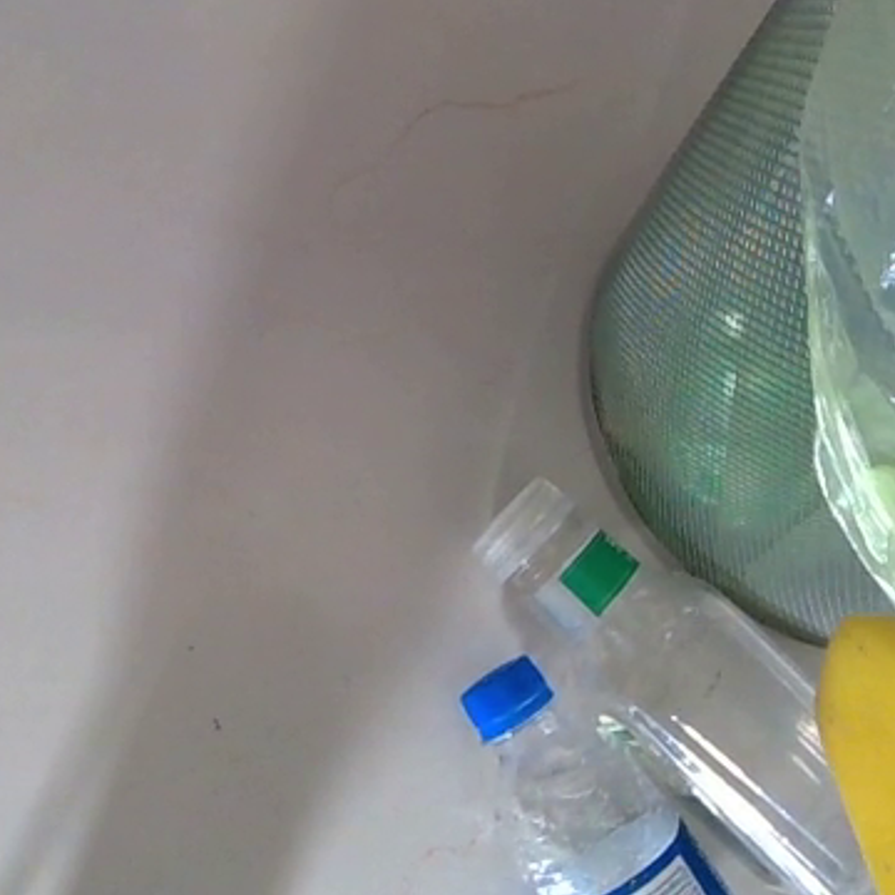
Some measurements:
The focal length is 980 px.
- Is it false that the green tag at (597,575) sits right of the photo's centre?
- No.
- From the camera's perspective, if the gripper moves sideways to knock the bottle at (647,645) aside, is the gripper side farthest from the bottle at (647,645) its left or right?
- Left.
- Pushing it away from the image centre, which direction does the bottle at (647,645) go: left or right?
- Right.
